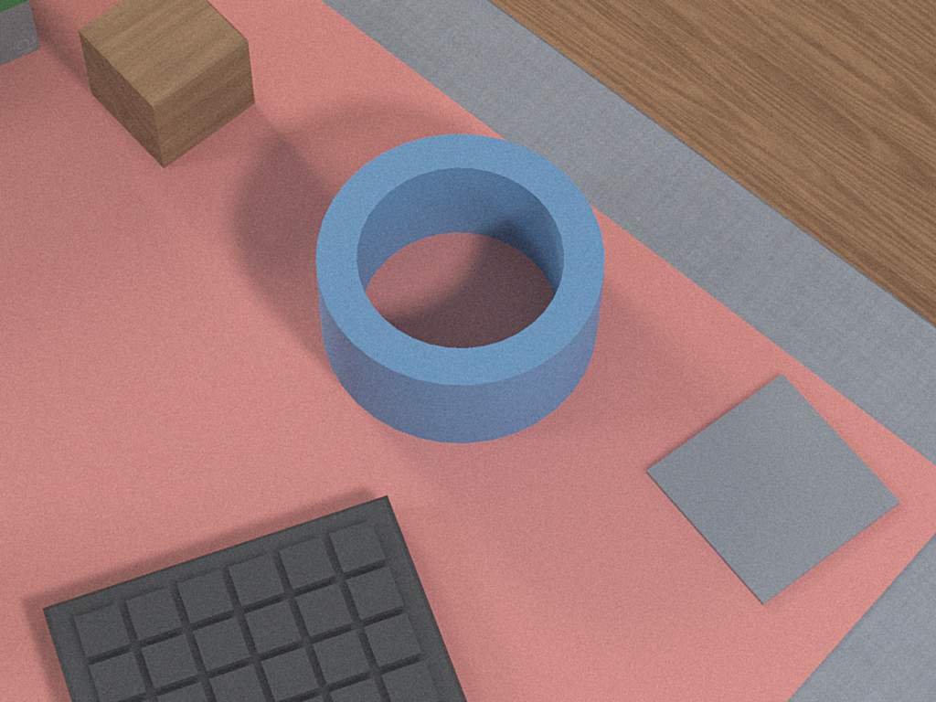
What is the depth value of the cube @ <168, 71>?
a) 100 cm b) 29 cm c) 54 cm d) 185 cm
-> a
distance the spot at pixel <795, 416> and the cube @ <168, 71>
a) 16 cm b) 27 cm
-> b
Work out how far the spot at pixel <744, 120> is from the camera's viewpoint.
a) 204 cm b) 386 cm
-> a
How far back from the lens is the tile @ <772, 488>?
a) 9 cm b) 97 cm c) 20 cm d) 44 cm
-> b
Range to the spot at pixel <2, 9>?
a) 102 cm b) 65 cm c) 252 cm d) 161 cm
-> a
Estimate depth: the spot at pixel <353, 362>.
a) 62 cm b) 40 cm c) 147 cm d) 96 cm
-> d
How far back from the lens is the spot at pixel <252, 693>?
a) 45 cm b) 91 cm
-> b
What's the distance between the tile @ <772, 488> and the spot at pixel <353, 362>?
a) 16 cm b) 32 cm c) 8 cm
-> a
